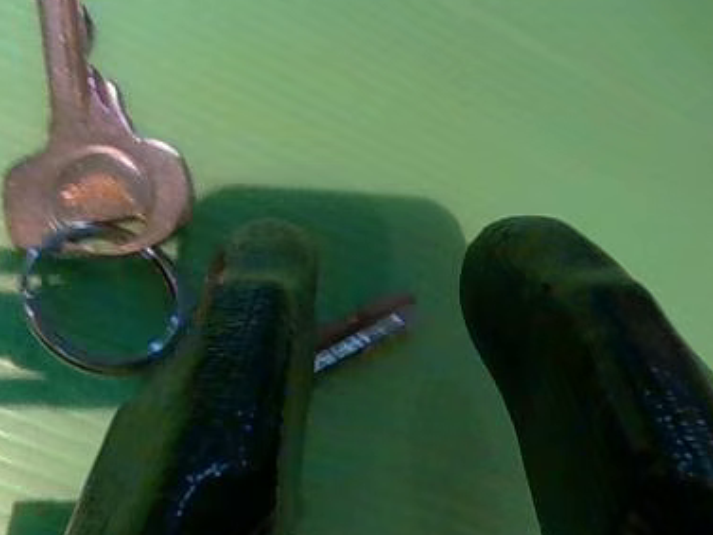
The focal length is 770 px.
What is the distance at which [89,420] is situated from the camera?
0.364ft

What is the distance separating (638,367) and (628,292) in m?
0.01

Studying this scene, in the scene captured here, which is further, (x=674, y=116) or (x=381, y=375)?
(x=674, y=116)

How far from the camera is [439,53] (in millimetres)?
149

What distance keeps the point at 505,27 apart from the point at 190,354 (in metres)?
0.11

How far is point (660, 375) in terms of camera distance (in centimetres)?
6.7

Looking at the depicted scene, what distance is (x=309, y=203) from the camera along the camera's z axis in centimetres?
13.2

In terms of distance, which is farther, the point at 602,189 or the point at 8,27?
the point at 602,189

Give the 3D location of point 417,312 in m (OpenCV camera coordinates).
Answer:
(0.010, 0.008, 0.133)

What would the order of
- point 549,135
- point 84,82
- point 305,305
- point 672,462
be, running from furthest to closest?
point 549,135 → point 84,82 → point 305,305 → point 672,462

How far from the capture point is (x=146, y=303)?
0.382ft

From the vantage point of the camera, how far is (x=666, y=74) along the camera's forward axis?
0.17 metres

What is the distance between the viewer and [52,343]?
0.11 meters

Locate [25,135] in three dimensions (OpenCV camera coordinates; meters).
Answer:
(-0.051, -0.021, 0.116)

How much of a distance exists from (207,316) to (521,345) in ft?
0.12

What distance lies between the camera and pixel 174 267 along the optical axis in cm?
12.0

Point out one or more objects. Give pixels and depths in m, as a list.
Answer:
- keys [91, 167]: 0.114 m

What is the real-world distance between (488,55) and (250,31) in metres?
0.05
